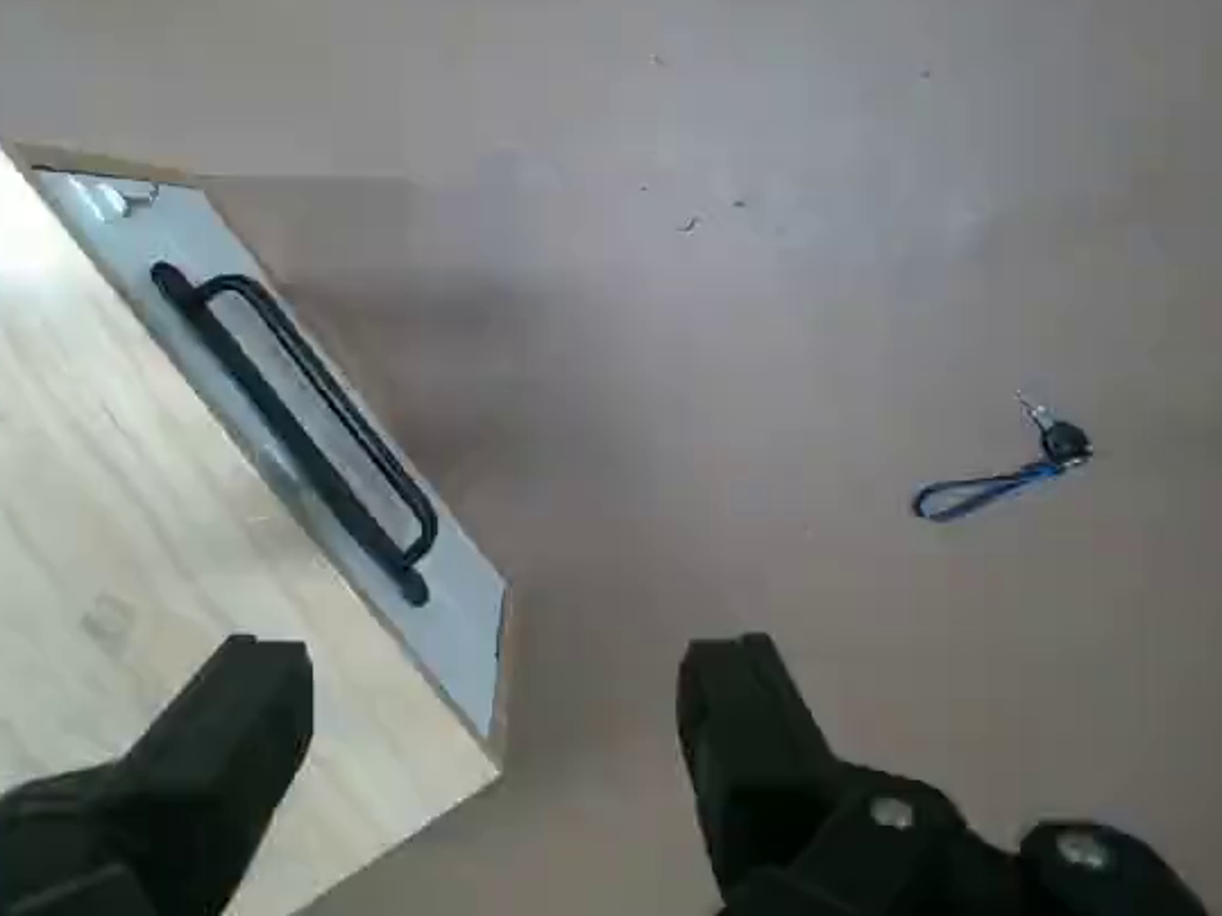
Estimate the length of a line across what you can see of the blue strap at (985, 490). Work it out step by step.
Actual size ≈ 10.4 cm
Edge pixels: (912, 509), (1061, 472)
Size in pixels = sqrt((1061 - 912)^2 + (509 - 472)^2) = 154 px
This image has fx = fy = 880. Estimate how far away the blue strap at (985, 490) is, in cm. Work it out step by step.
Distance = focal length * actual size / size in pixels = 880 * 10.4 / 154 = 59.4 cm
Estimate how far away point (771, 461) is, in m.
0.590
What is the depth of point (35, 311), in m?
0.363
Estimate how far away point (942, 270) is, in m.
0.570
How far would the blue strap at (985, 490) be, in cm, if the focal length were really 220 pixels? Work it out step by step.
Distance = focal length * actual size / size in pixels = 220 * 10.4 / 154 = 14.9 cm
